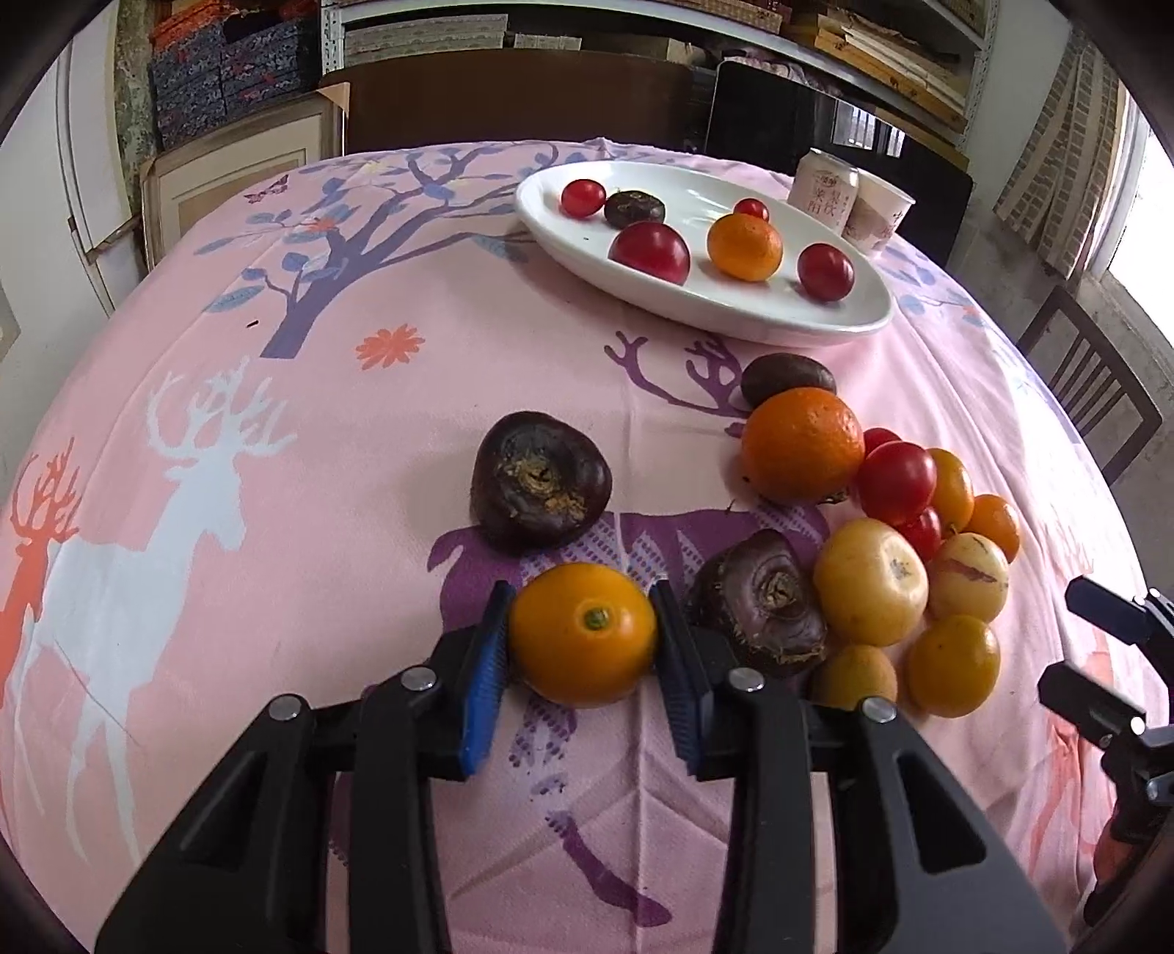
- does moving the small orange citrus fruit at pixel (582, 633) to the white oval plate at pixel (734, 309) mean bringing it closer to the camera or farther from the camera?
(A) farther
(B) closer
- (A)
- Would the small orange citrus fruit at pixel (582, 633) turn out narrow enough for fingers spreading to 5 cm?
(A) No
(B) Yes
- (B)
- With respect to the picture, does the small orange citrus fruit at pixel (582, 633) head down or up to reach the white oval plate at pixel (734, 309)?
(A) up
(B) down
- (A)
